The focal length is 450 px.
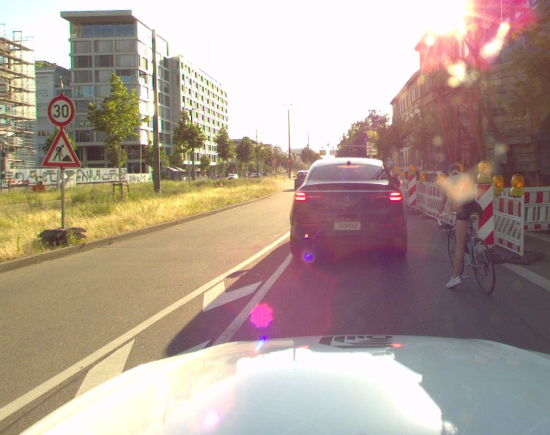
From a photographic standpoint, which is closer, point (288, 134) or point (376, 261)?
point (376, 261)

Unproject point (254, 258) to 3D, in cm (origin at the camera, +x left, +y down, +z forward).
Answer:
(28, 66, 807)

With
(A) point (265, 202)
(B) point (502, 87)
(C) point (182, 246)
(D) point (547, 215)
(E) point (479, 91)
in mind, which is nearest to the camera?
(C) point (182, 246)

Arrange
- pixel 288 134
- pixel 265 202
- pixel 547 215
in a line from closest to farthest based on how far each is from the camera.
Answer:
pixel 547 215, pixel 265 202, pixel 288 134

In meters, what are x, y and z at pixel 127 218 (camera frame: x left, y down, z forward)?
(3.93, -0.06, 13.50)

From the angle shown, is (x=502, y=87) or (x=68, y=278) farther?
(x=502, y=87)

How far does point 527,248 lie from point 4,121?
75.0 meters

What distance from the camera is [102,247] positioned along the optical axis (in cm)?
980

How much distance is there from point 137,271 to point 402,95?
6047 centimetres

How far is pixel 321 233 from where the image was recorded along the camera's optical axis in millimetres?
7170

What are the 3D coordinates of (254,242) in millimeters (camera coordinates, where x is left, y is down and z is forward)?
(336, 486, 9689)

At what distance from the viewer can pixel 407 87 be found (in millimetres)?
55403

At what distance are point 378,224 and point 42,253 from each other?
592 centimetres

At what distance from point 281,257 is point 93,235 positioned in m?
4.46

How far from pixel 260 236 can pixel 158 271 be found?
3.53 meters

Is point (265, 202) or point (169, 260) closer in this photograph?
point (169, 260)

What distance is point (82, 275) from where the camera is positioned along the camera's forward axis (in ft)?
23.8

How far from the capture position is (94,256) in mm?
8904

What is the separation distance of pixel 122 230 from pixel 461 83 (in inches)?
422

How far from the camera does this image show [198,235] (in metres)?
11.0

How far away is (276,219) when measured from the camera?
1383 centimetres

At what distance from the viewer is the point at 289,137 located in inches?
2896

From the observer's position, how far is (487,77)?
1545 centimetres
